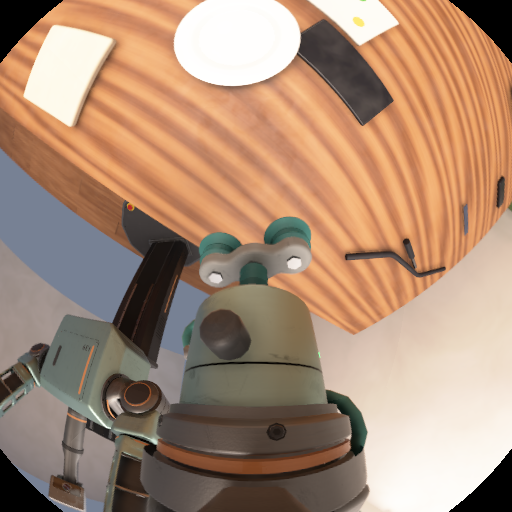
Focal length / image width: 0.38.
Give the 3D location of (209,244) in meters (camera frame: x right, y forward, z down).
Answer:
(-0.032, 0.128, -0.008)

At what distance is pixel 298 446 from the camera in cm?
2.5

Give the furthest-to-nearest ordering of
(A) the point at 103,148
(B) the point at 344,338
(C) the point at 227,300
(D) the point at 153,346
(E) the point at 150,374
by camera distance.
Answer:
1. (E) the point at 150,374
2. (B) the point at 344,338
3. (D) the point at 153,346
4. (A) the point at 103,148
5. (C) the point at 227,300

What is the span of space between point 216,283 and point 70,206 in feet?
5.94

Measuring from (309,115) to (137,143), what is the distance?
0.932 feet

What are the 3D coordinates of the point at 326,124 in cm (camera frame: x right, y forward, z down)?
(11.1, 24.1, -20.7)

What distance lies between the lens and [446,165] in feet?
0.82

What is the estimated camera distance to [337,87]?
0.630 ft

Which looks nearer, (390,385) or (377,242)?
(377,242)

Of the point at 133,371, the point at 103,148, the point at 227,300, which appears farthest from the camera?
the point at 133,371

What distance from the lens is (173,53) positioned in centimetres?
15.3

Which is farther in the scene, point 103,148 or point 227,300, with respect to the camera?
point 103,148

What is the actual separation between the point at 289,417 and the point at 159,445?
3.6cm

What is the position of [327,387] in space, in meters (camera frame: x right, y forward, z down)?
(0.379, 0.809, 0.696)

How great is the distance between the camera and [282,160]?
0.931ft

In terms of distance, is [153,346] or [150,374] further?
[150,374]

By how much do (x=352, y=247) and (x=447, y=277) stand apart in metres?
0.72

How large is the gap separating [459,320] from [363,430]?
960mm

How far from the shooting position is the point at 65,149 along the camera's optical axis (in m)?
0.21

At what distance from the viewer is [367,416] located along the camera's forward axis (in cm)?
55.6

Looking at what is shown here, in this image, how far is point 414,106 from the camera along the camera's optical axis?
18.9 cm

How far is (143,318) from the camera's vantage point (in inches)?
24.11
